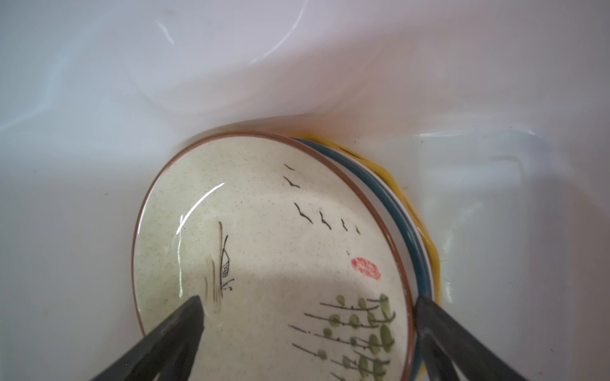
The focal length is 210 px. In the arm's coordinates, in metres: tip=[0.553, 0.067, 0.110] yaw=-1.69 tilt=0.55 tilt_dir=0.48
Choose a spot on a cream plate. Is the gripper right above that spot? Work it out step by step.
Cream plate: at (261, 233)
Going straight down, the gripper lands at: (323, 275)
Error right in the image ≈ -0.041 m
Error up in the image ≈ 0.020 m
Image right, in the arm's axes = (cos(yaw), sin(yaw)) = (cos(-1.69), sin(-1.69)) = (-0.119, -0.993)
Image up, in the arm's axes = (-sin(yaw), cos(yaw)) = (0.993, -0.119)
Move = error right × image right + error up × image up = -0.041 × (-0.119, -0.993) + 0.020 × (0.993, -0.119) = (0.025, 0.038) m
Goal = tip + move = (0.553, 0.067) + (0.025, 0.038) = (0.578, 0.105) m
Distance to move = √(0.025² + 0.038²) = 0.045 m
Lined up (within 0.02 m)? 0.045 ≥ 0.02, so no
